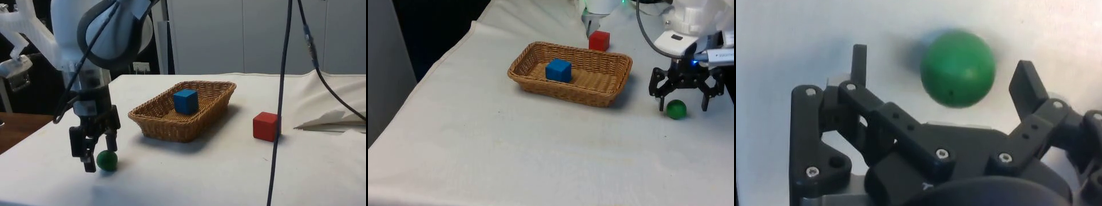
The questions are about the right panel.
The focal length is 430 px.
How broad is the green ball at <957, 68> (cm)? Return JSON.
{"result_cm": 4.1}

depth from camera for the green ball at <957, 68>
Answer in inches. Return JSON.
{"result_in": 9.1}

